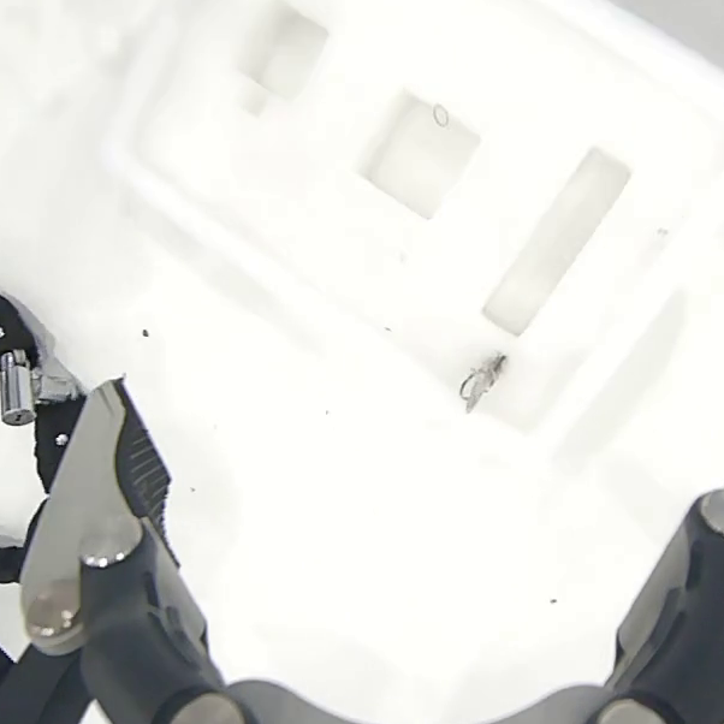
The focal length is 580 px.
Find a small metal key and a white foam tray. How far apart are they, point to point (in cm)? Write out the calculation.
Small metal key: pixel (482, 378), depth ≈ 28.9 cm
White foam tray: pixel (654, 52), depth ≈ 24.9 cm
Gap across the image ≈ 16.5 cm
Depth gap = 28.9 - 24.9 = 4.0 cm
Straight-line distance = sqrt(gap across the image^2 + depth gap^2) = sqrt(16.5^2 + 4.0^2) = 17.0 cm
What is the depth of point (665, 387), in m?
0.305
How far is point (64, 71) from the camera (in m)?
0.361
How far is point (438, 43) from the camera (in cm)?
27.7
